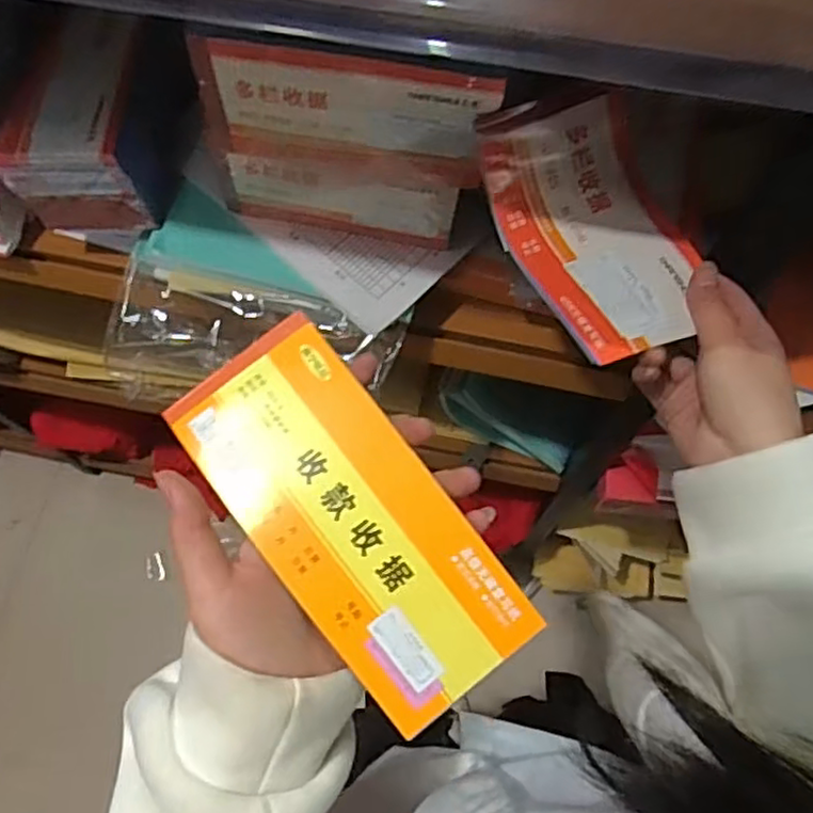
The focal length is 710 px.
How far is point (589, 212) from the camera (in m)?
0.39
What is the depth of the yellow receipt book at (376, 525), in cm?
30.1
